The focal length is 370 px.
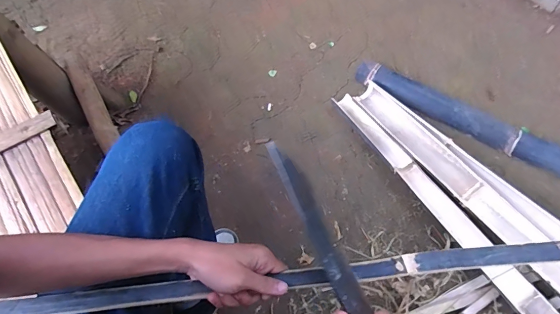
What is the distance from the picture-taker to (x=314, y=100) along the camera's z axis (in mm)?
1347

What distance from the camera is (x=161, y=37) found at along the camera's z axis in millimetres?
1490

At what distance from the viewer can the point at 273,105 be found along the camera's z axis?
52.96 inches

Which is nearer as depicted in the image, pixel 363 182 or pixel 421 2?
pixel 363 182

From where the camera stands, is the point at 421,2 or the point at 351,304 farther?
the point at 421,2

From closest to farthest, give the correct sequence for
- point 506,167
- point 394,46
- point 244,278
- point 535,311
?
point 244,278 < point 535,311 < point 506,167 < point 394,46

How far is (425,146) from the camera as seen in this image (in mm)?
1129

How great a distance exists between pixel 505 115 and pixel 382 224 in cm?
62.0

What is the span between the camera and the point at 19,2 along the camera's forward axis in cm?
161.2

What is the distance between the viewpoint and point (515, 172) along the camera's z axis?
44.39 inches

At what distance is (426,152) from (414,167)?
2.32 inches

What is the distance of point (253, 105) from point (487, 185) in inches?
32.07

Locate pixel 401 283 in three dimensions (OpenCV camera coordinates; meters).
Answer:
(0.333, 0.344, 0.984)

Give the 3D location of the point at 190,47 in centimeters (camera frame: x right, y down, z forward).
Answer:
(-35.7, -44.1, 150.4)

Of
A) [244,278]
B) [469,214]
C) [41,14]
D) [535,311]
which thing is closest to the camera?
[244,278]

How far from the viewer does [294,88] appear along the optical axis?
1394mm

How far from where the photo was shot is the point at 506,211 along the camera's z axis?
1.00 metres

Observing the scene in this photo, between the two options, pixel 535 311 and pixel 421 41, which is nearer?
pixel 535 311

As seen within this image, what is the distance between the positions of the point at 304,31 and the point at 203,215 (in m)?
1.15

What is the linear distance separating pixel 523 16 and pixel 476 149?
0.70 metres

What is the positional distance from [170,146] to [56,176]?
1.259ft

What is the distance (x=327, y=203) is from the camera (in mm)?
1156

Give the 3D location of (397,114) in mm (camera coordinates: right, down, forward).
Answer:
(390, -143, 1203)
